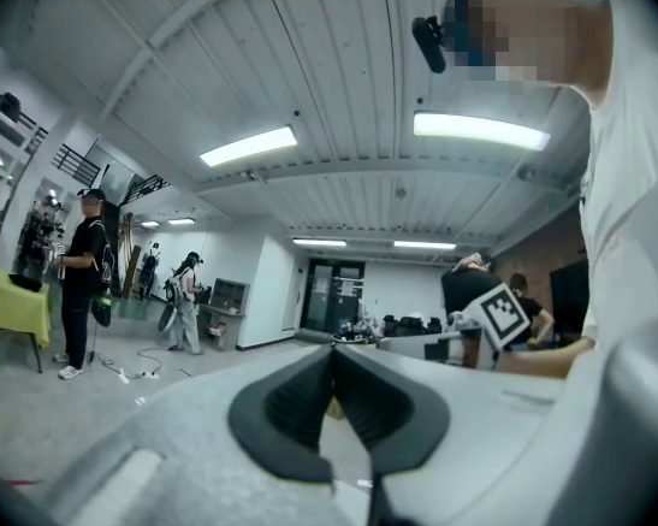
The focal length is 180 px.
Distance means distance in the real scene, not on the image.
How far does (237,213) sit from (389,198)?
3510 mm

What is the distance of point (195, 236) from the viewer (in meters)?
4.36

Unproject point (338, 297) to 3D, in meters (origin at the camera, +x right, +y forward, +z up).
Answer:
(0.274, 5.068, -0.988)

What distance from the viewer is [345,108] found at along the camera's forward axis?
1.51 meters

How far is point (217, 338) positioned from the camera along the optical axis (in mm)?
2955

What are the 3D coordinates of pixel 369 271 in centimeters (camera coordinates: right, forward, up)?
(119.0, 521.2, -24.8)

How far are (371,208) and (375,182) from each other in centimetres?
77.6

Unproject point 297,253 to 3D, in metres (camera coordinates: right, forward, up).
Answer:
(-0.896, 5.136, 0.276)

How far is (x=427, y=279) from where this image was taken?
4.88m

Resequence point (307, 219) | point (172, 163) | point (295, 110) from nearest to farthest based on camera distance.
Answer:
point (295, 110)
point (172, 163)
point (307, 219)

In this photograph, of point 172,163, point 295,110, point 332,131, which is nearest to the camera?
point 295,110

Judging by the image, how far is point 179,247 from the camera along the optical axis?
4379 millimetres

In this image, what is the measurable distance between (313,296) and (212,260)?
290.4cm

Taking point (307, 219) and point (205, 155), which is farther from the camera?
point (307, 219)

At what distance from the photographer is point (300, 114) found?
162.1 centimetres

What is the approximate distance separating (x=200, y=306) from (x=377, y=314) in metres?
4.38

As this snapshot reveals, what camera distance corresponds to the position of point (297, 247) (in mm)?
5137

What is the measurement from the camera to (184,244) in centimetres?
436.1

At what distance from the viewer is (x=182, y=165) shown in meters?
2.43

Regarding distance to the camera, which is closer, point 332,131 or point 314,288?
point 332,131

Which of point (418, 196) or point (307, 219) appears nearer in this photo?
point (418, 196)

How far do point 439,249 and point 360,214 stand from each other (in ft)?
8.04

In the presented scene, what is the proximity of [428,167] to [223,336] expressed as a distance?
4.14 metres
